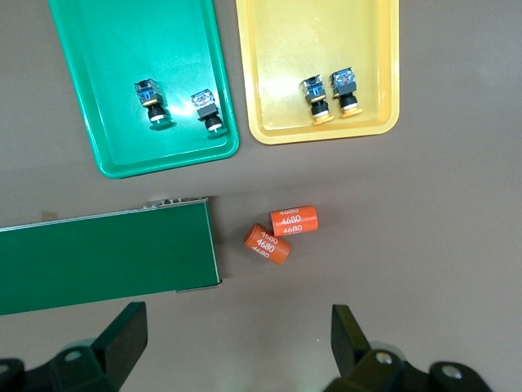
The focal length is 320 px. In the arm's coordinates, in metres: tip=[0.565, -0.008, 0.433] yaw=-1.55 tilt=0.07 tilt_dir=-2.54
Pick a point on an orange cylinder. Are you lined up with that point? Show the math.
Orange cylinder: at (259, 240)
Where the gripper would land: (246, 189)
Offset right in the image ≈ 0.022 m
Offset up in the image ≈ -0.089 m
Image right, in the arm's axes = (cos(yaw), sin(yaw)) = (cos(-1.55), sin(-1.55)) = (0.021, -1.000)
Image up, in the arm's axes = (-sin(yaw), cos(yaw)) = (1.000, 0.021)
Move = offset right × image right + offset up × image up = 0.022 × (0.021, -1.000) + (-0.089) × (1.000, 0.021) = (-0.089, -0.024) m
New position = tip + move = (0.565, -0.008) + (-0.089, -0.024) = (0.476, -0.032) m
Length of the move = √((-0.089)² + (-0.024)²) = 0.092 m
Lined up (within 0.02 m)? 0.092 ≥ 0.02, so no
